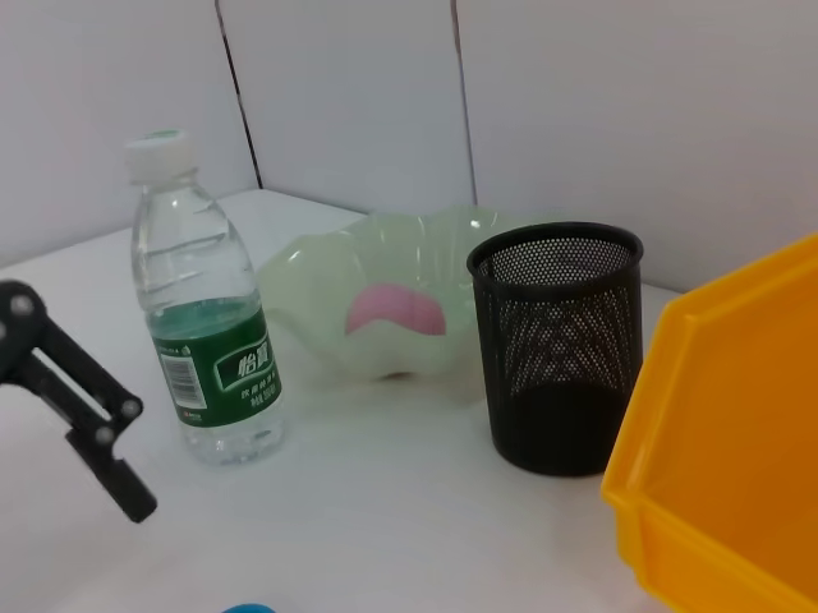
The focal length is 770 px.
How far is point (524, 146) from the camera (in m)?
0.614
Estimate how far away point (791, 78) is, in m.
0.439
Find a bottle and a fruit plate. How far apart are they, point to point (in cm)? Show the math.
Bottle: pixel (194, 277), depth ≈ 39.0 cm
Fruit plate: pixel (390, 268), depth ≈ 60.2 cm
Offset across the image ≈ 9.2 cm
Depth offset = 60.2 - 39.0 = 21.2 cm
Distance = sqrt(offset across the image^2 + depth offset^2) = sqrt(9.2^2 + 21.2^2) = 23.1 cm
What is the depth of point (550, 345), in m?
0.352
